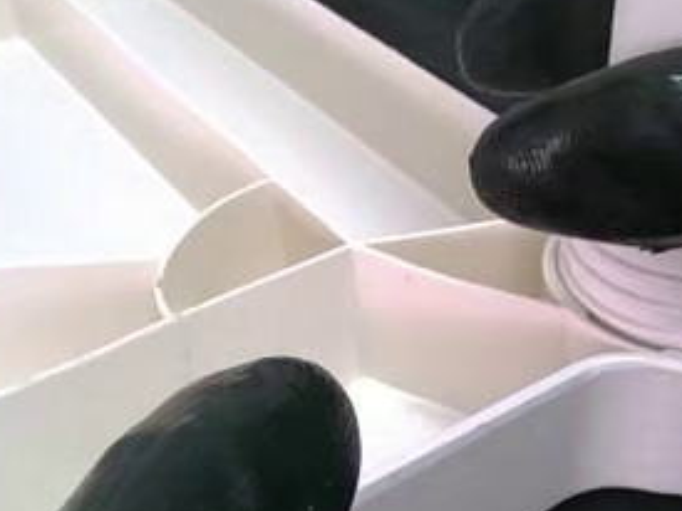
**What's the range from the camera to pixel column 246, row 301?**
Estimated at 15.9 cm.

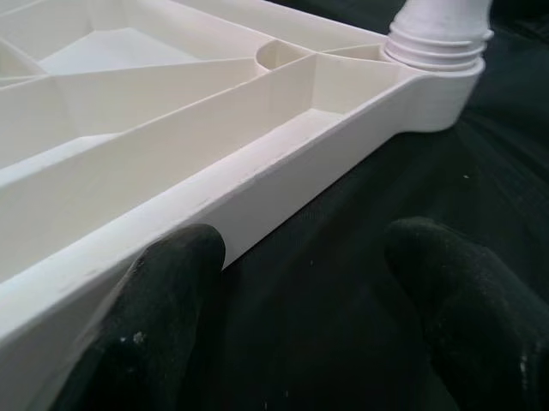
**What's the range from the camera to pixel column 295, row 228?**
Estimated at 13.7 cm.

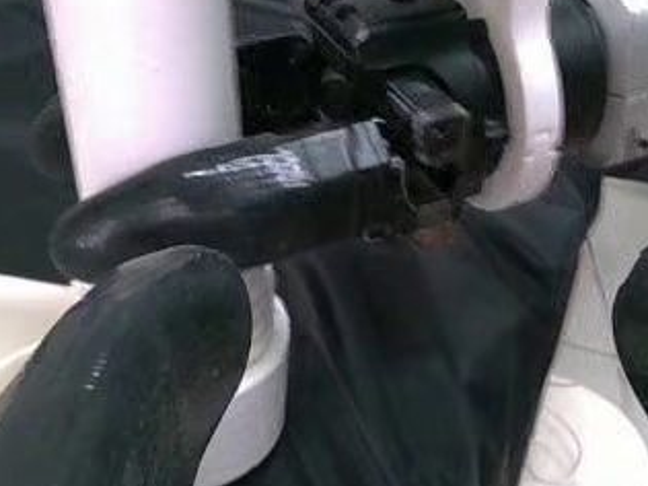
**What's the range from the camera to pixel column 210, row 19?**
Estimated at 17.4 cm.

